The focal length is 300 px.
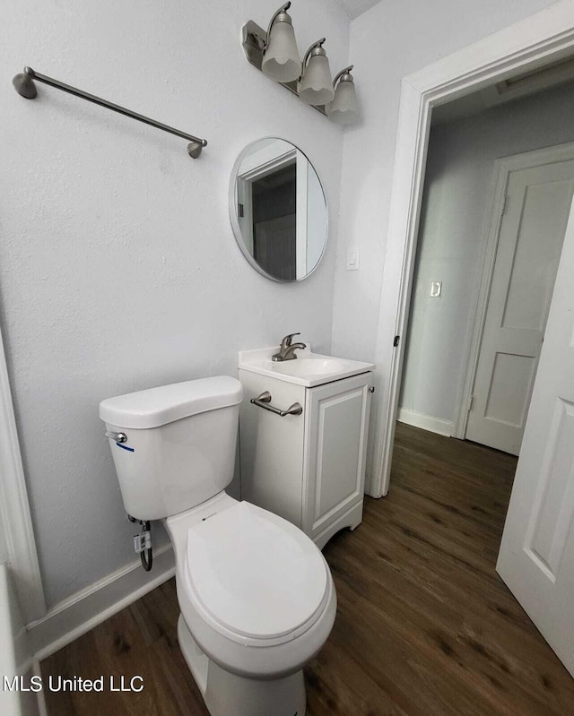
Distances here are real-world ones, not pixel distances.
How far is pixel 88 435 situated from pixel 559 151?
2.77 meters

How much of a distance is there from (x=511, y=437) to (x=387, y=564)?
57.8 inches

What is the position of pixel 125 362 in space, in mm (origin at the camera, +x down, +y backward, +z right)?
(14, -965, -515)

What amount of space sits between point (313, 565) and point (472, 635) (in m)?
0.71

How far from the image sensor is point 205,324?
3.76ft

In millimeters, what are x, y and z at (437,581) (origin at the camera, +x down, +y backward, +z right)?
(866, -1176, 582)

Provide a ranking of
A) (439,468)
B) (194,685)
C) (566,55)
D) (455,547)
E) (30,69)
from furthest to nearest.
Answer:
(439,468), (455,547), (566,55), (194,685), (30,69)

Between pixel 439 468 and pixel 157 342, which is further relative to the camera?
pixel 439 468

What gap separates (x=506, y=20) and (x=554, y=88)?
1.12 meters

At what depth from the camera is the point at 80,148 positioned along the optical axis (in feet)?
2.67

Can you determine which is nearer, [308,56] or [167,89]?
[167,89]

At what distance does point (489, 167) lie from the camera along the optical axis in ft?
6.66

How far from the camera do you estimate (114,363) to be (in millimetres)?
944

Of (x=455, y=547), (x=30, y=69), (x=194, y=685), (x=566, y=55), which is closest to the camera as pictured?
(x=30, y=69)

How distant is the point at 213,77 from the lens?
1.04 m

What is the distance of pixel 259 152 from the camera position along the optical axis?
3.97 ft

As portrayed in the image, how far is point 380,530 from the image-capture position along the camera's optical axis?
4.69 feet

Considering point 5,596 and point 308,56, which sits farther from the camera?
point 308,56

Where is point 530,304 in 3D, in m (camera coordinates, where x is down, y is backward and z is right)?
(-0.35, -1.97, 1.58)

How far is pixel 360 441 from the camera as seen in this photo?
4.36 feet

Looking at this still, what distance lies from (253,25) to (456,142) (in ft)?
5.61

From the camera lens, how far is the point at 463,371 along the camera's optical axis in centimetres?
227

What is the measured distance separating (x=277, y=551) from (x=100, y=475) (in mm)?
610
